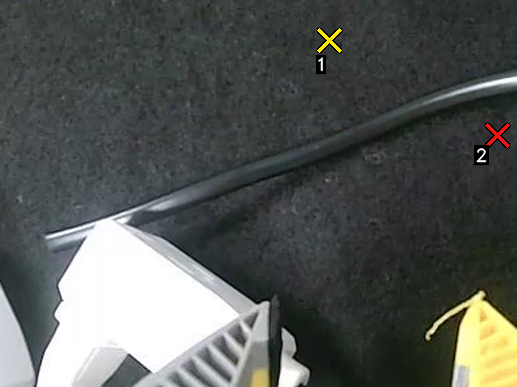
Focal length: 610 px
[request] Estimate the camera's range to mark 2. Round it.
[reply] 14cm or so.
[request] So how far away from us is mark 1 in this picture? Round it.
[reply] 16cm or so.
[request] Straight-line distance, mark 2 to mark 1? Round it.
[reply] I'd say 5cm.
